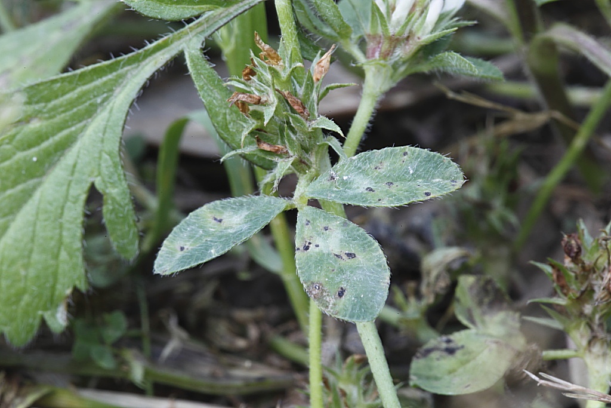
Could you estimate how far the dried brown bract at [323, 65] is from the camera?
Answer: I'd estimate 66 millimeters.
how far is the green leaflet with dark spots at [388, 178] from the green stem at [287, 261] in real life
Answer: My estimate is 28 millimeters.
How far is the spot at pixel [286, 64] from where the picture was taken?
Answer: I'd say 66 millimeters.
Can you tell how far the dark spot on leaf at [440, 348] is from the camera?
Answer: Depth: 76 millimeters.
